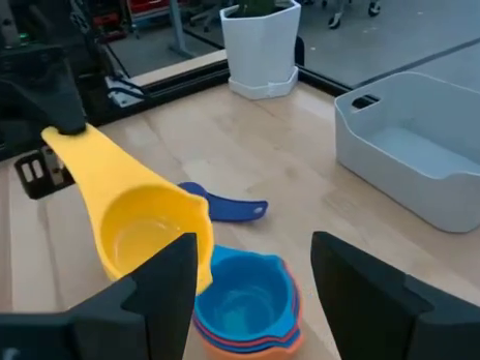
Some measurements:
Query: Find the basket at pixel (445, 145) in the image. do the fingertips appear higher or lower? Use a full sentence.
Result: The fingertips are lower in the image.
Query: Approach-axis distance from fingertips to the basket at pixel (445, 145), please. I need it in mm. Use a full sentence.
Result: Depth-wise, along the approach, the basket at pixel (445, 145) lies in front of the fingers by 322 millimeters.
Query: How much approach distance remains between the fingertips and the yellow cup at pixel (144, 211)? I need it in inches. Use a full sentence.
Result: The forward offset of the yellow cup at pixel (144, 211) from the gripper's fingertips along the approach axis is 3.4 inches.
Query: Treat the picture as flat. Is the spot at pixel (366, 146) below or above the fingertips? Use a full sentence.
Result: In the picture, the spot at pixel (366, 146) is above the fingertips.
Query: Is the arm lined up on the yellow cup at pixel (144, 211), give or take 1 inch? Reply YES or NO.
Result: NO
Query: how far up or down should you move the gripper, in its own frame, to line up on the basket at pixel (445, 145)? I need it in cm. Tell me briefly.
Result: Shift 4.3 centimeters down.
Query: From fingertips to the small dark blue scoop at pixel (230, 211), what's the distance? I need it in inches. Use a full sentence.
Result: The gap from the gripper tips to the small dark blue scoop at pixel (230, 211) is around 11.1 inches.
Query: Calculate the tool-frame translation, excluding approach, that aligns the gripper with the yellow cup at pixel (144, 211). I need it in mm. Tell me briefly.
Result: It's 56 millimeters left and 27 millimeters down.
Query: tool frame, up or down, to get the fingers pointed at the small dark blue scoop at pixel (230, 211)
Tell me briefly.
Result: It's down in the gripper's frame.
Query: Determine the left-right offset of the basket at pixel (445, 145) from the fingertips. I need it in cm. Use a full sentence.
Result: The lateral offset of the basket at pixel (445, 145) from the gripper fingertips is 27.5 centimeters right.
